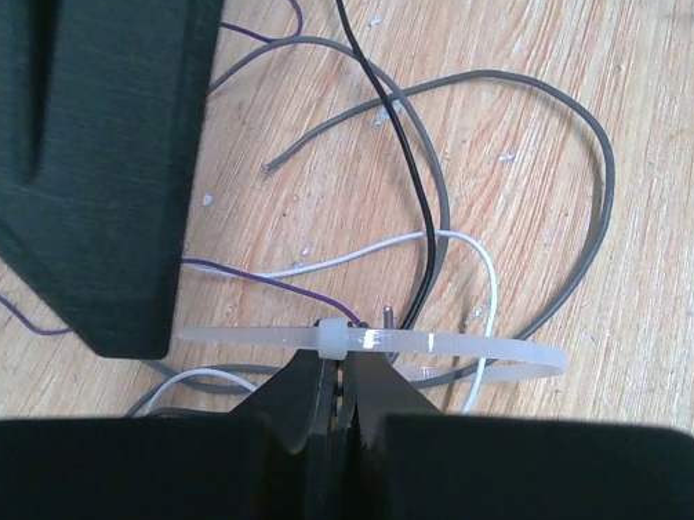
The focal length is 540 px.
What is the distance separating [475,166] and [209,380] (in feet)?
0.41

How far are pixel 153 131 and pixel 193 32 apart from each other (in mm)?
15

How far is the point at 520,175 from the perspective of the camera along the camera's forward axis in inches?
7.61

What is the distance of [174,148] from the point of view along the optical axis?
0.08 meters

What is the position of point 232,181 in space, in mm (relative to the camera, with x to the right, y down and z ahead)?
(-49, -33, 229)

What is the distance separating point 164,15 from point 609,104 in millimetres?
174

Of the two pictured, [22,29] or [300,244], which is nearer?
[22,29]

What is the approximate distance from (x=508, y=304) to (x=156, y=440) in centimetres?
15.9

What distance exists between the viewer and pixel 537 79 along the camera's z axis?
205 mm

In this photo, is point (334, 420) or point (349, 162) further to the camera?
point (349, 162)

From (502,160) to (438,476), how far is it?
7.09 inches

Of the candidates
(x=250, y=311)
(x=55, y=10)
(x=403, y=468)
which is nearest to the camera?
(x=403, y=468)

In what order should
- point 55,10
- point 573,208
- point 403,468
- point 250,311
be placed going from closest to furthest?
point 403,468, point 55,10, point 573,208, point 250,311

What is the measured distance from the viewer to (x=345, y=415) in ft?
0.27

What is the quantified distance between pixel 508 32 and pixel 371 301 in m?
0.12

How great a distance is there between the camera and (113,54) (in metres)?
0.07

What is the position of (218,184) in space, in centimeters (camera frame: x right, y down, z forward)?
(-5.5, -3.2, 23.1)

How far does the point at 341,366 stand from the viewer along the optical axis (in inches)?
4.26

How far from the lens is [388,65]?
8.97 inches

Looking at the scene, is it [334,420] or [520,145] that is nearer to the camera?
[334,420]

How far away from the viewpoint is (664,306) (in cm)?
16.4

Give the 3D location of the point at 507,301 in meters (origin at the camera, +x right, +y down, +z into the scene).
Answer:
(0.053, 0.014, 0.179)

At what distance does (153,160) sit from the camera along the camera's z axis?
77 mm
